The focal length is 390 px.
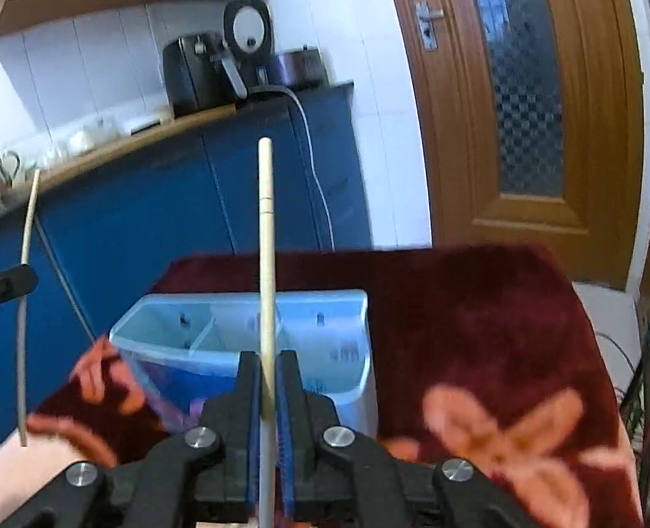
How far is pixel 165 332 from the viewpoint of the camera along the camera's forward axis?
315mm

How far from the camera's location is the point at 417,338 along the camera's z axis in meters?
0.365

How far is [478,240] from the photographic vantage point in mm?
1454

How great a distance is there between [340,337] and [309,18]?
1.519 meters

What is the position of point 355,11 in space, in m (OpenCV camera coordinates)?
(0.155, -0.964, 1.259)

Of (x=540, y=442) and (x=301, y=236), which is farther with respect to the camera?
(x=301, y=236)

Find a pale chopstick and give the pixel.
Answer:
(267, 256)

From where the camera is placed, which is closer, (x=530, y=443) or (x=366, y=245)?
(x=530, y=443)

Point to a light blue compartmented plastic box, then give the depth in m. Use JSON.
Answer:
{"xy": [326, 331], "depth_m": 0.271}

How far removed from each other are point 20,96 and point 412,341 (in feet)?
4.215

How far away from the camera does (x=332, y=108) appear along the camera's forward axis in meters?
1.389

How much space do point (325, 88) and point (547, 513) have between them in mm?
1383

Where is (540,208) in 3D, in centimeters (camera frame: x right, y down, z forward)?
(80.8, -20.0, 126.3)

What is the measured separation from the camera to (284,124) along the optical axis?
1169mm

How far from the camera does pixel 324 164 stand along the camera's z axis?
1.380m

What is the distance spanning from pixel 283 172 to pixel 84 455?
104.4 centimetres

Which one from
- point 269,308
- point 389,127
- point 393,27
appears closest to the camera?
point 269,308

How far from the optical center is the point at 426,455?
26.7cm

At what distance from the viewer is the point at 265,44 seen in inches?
57.02
